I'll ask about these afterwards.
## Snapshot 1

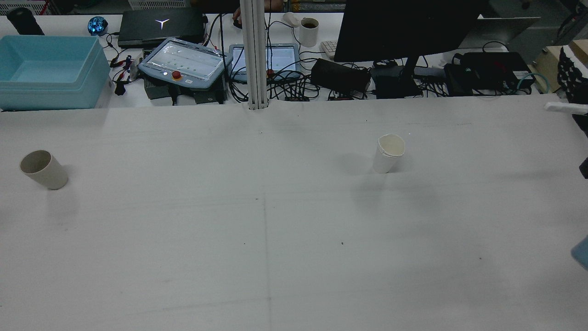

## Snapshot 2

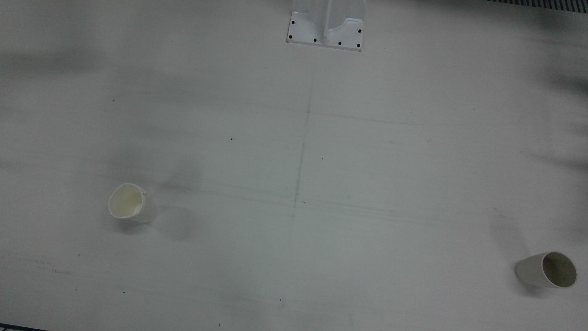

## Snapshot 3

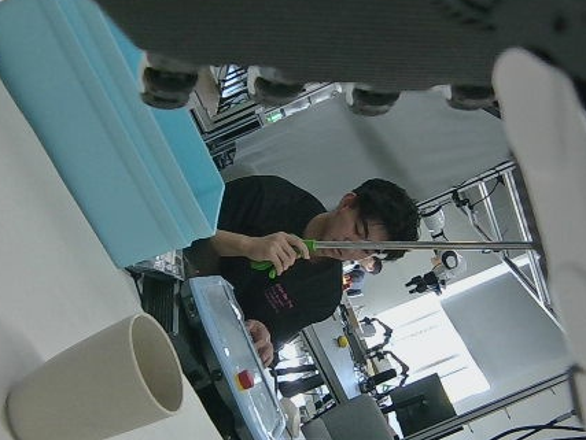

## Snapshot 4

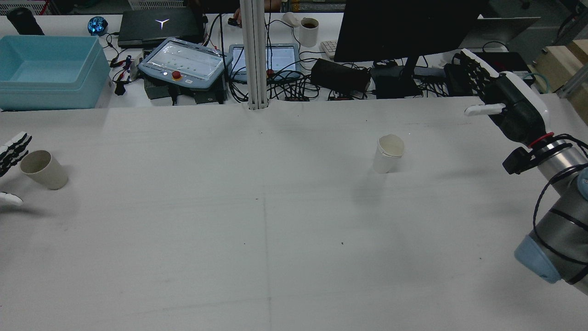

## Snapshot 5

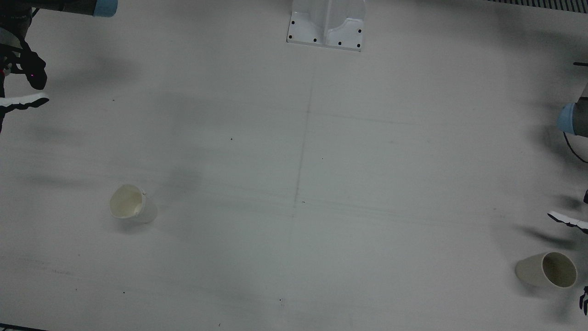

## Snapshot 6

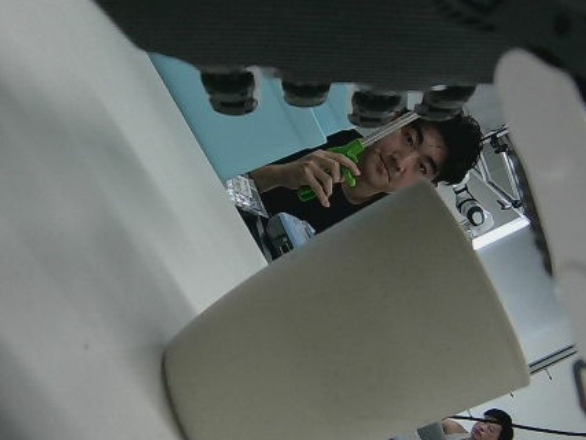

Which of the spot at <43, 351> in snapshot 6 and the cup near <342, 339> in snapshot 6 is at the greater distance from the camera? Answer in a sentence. I'd go with the cup near <342, 339> in snapshot 6.
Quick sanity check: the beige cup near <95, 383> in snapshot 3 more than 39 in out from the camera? no
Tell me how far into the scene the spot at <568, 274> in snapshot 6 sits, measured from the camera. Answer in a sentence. Its depth is about 3.2 in.
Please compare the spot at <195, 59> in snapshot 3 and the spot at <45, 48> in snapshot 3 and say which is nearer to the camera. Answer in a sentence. That would be the spot at <195, 59> in snapshot 3.
